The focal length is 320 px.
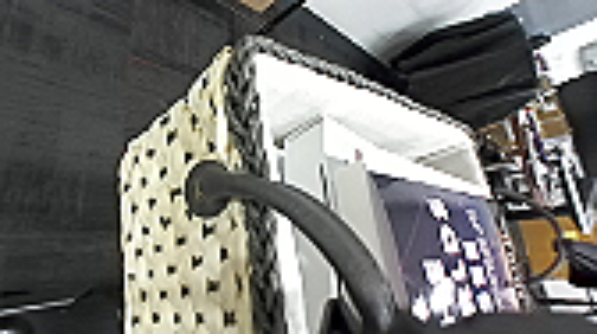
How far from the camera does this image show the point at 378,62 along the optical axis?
7.129ft

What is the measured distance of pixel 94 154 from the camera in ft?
2.93

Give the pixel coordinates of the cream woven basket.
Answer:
(179, 239)

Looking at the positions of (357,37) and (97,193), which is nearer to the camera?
(97,193)

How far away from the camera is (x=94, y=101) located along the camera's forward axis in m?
0.93

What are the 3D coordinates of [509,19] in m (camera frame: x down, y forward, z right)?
(-0.726, 1.469, 1.000)

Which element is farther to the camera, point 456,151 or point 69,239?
point 69,239

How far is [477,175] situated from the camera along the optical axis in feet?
1.37

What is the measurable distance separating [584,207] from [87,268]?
292.4 centimetres

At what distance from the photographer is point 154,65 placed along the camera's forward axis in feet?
3.61

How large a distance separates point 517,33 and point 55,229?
188.5 cm

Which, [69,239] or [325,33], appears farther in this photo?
[325,33]

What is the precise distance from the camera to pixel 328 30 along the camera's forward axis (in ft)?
6.06

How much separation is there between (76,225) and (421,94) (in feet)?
5.12

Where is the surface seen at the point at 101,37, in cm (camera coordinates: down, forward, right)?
(-43.1, 98.5, -60.0)

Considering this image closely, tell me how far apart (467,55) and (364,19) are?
597mm

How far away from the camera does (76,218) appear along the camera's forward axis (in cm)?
82.7

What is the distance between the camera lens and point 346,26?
6.092 feet
